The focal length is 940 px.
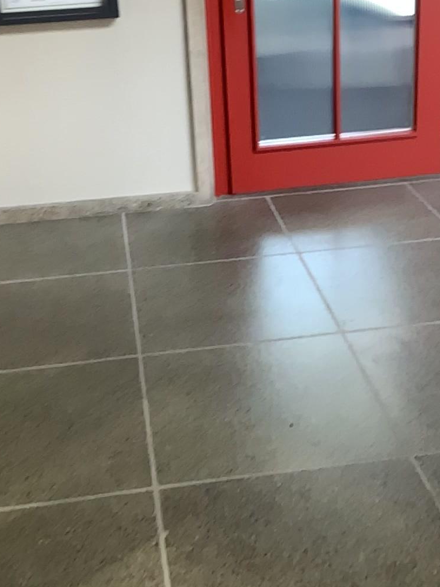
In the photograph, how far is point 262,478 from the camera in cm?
249

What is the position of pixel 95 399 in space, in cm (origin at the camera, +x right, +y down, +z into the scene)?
(-37, 31, 287)

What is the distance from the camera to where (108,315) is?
133 inches

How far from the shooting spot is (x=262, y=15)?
161 inches

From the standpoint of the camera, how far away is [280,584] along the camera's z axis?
7.03ft

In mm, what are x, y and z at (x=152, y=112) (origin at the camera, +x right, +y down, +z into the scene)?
(-301, -802, 4148)

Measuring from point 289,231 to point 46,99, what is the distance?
1.20 meters

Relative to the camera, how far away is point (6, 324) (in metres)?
3.34

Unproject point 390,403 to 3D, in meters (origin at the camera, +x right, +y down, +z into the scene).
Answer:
(0.49, 0.32, 2.77)

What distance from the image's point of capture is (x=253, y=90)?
423cm

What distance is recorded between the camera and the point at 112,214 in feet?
13.9

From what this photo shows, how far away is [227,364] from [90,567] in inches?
37.2

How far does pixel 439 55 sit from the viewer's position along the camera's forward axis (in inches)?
169

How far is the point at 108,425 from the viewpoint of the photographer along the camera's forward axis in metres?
2.74
